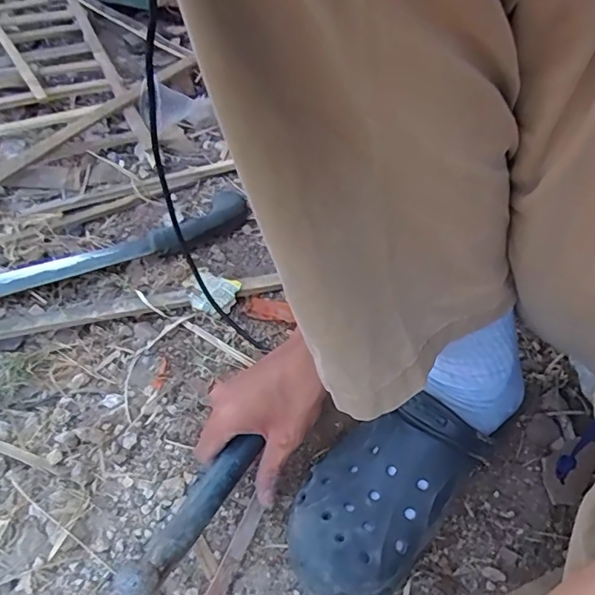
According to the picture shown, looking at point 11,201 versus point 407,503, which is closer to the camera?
point 407,503

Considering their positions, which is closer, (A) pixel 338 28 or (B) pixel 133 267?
(A) pixel 338 28

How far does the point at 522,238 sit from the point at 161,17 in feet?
3.33

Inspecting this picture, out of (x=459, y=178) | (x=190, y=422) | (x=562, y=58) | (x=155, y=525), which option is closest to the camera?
(x=562, y=58)

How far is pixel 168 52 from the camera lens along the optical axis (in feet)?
3.22

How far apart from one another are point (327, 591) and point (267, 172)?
0.29m

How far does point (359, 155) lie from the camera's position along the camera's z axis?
22.3cm

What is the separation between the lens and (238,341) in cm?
56.0

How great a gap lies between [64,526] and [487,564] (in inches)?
13.83

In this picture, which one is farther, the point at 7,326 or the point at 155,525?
the point at 7,326

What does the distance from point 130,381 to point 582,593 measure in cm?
42.1

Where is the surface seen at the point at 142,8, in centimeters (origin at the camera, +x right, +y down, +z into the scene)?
(-29.8, -54.7, 107.6)

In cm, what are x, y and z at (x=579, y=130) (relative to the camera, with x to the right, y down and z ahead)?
(11.7, -6.8, 22.5)

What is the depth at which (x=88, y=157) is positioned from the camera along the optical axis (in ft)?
2.63

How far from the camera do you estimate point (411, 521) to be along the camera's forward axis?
0.37 meters

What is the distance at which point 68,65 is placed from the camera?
0.94 metres

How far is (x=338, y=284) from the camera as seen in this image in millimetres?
257

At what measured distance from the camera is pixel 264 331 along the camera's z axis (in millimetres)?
574

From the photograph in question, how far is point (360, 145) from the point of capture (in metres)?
0.22

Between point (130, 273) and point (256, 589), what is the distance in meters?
0.40

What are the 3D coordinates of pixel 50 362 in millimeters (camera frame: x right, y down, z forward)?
(-253, 69, 527)

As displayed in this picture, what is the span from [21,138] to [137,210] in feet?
0.83

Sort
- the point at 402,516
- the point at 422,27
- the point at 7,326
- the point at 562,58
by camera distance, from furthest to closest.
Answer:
1. the point at 7,326
2. the point at 402,516
3. the point at 562,58
4. the point at 422,27
